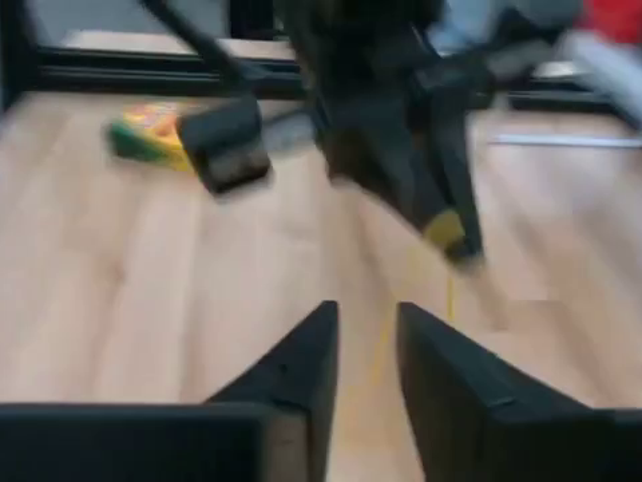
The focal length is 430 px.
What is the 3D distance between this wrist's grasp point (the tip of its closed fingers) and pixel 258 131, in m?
0.105

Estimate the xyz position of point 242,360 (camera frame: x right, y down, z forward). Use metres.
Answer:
(-0.048, 0.074, 0.267)

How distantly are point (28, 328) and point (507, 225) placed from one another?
0.373 meters

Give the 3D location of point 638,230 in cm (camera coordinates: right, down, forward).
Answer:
(29.9, -0.9, 39.6)

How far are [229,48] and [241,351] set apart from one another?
0.469 metres

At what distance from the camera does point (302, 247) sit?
13.51 inches

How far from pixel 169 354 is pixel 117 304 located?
5.5cm

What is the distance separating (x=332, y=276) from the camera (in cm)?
32.3

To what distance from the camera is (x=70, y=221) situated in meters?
0.340

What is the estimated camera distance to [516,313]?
12.26 inches

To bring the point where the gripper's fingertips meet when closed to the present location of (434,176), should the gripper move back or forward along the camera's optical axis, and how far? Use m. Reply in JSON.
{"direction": "forward", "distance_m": 0.068}

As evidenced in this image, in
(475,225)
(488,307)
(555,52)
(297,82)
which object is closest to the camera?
(475,225)

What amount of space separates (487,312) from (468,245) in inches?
6.36

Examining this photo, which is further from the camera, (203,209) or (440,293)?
(203,209)

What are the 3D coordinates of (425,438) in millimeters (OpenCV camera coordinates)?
(20, 37, 81)

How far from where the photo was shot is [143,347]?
268 millimetres

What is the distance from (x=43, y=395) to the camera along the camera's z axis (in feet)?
0.792

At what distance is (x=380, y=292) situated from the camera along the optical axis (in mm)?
315

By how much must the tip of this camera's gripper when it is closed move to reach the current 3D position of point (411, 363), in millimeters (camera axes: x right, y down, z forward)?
(5, 6, -21)

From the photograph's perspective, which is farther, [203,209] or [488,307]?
[203,209]

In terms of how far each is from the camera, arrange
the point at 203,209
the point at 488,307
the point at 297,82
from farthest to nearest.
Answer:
1. the point at 297,82
2. the point at 203,209
3. the point at 488,307

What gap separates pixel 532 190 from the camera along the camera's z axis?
428mm

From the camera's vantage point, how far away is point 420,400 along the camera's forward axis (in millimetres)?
83

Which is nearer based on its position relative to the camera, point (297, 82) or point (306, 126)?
point (306, 126)

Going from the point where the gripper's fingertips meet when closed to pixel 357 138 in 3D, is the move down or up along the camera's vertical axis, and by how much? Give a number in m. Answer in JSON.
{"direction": "up", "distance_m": 0.061}

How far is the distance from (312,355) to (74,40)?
2.090ft

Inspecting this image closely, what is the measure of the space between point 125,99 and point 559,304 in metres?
0.476
